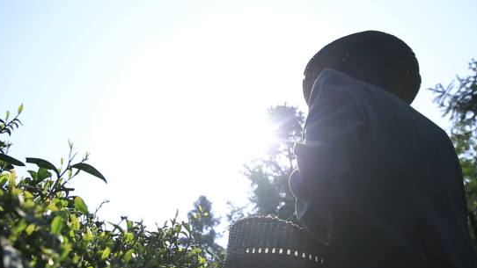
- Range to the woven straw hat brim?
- approx. 135.7 centimetres
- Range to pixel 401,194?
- approx. 100.6 centimetres
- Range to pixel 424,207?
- approx. 99.6 centimetres
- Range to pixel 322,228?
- approx. 102.0 centimetres
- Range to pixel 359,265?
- approx. 94.8 centimetres
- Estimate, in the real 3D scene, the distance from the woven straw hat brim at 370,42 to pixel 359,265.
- approx. 77.5 centimetres
